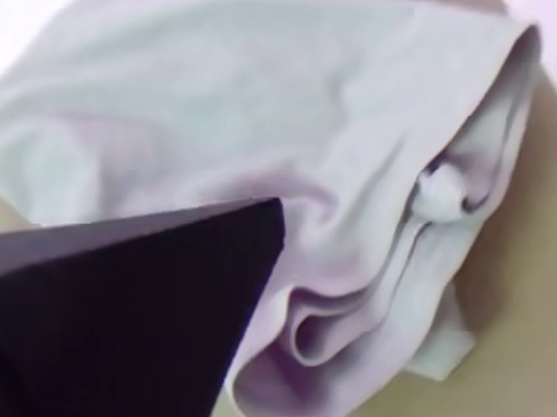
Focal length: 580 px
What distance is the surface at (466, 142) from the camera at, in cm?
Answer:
Close to 21.4cm.
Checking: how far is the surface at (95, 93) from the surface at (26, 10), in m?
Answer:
roughly 0.146m
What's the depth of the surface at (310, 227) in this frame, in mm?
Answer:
Looks like 228mm.
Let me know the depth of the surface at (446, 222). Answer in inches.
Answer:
The camera is 8.3in from the surface at (446, 222).
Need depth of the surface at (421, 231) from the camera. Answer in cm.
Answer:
The camera is 21.5cm from the surface at (421, 231).
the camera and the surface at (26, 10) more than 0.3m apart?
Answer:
yes
